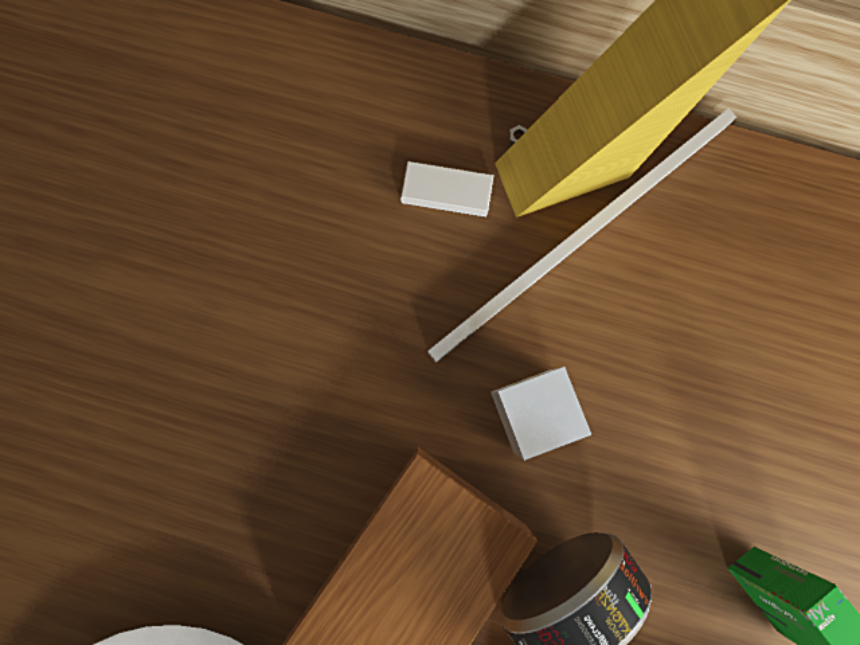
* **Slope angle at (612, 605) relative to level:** 20°
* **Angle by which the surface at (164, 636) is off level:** 24°
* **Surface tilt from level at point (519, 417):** 0°
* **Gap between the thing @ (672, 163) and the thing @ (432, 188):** 5.0 cm
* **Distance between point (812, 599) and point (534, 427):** 16.9 cm
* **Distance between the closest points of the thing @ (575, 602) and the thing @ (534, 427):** 5.8 cm
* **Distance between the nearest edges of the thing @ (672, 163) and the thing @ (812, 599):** 22.7 cm
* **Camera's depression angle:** 83°
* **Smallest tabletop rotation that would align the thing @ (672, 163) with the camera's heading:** 51°
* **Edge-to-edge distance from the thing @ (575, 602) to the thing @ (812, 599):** 7.1 cm
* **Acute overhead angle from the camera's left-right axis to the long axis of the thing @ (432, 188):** 10°
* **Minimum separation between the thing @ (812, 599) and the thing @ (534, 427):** 13.4 cm
